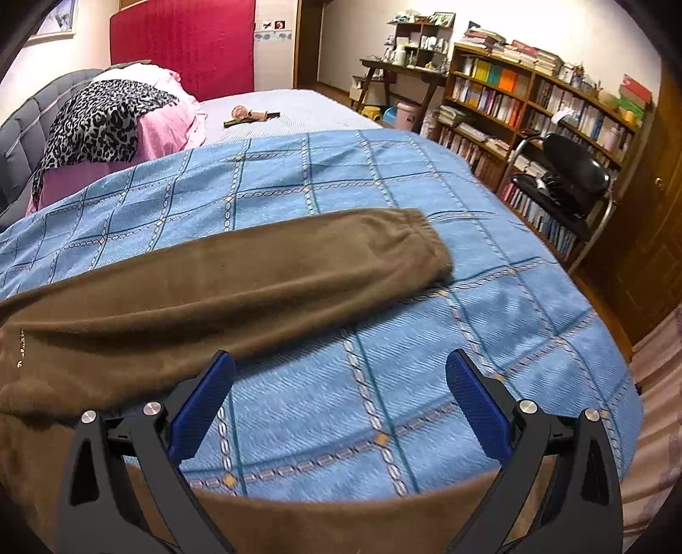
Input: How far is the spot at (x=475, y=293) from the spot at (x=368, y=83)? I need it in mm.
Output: Approximately 3240 mm
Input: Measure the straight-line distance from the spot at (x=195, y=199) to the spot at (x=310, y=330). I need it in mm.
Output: Approximately 317 mm
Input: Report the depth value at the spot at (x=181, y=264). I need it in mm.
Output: Approximately 290 mm
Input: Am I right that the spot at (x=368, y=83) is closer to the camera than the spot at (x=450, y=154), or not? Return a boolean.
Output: False
